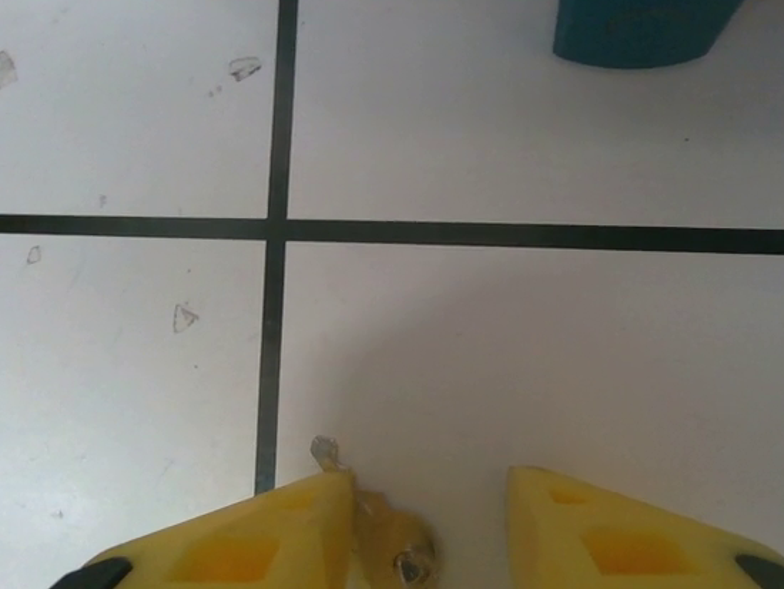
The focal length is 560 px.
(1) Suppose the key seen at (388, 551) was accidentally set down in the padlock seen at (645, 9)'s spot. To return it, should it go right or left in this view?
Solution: left
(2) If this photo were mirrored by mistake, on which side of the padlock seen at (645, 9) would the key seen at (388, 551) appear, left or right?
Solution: right
